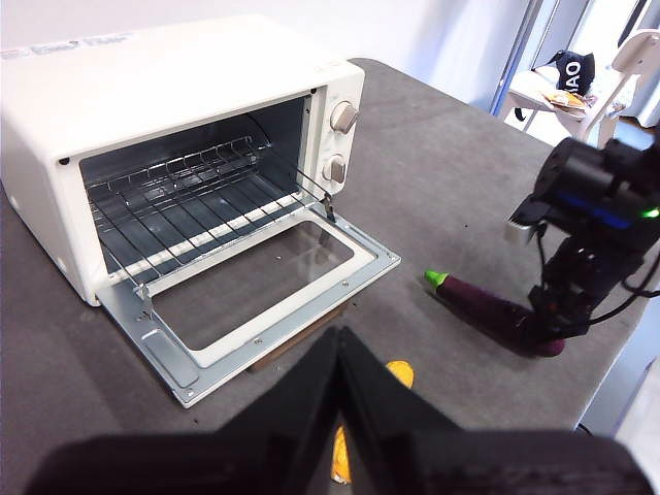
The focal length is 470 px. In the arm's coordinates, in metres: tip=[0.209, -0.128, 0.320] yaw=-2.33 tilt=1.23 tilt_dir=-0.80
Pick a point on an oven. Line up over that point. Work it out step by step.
Oven: at (156, 84)
Spot straight below the gripper: below the picture
Error right in the picture ~ -0.166 m
Error up in the picture ~ 0.376 m
Picture right, in the arm's axes = (cos(yaw), sin(yaw)) = (cos(-2.33), sin(-2.33)) = (-0.688, -0.725)
Picture up, in the arm's axes = (-sin(yaw), cos(yaw)) = (0.725, -0.688)
Move = error right * picture right + error up * picture up = -0.166 * (-0.688, -0.725) + 0.376 * (0.725, -0.688) = (0.387, -0.138) m
Target = tip + move = (0.209, -0.128) + (0.387, -0.138) = (0.596, -0.266) m
Distance to move = sqrt(0.387**2 + (-0.138)**2) = 0.411 m
Already lined up (within 0.02 m)? 0.411 >= 0.02, so no
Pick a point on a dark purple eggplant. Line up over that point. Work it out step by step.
Dark purple eggplant: at (485, 303)
Spot straight below the gripper: below the picture
Error right in the picture ~ 0.201 m
Error up in the picture ~ 0.293 m
Picture right, in the arm's axes = (cos(yaw), sin(yaw)) = (cos(-2.33), sin(-2.33)) = (-0.688, -0.725)
Picture up, in the arm's axes = (-sin(yaw), cos(yaw)) = (0.725, -0.688)
Move = error right * picture right + error up * picture up = 0.201 * (-0.688, -0.725) + 0.293 * (0.725, -0.688) = (0.074, -0.347) m
Target = tip + move = (0.209, -0.128) + (0.074, -0.347) = (0.283, -0.475) m
Distance to move = sqrt(0.074**2 + (-0.347)**2) = 0.355 m
Already lined up (within 0.02 m)? 0.355 >= 0.02, so no
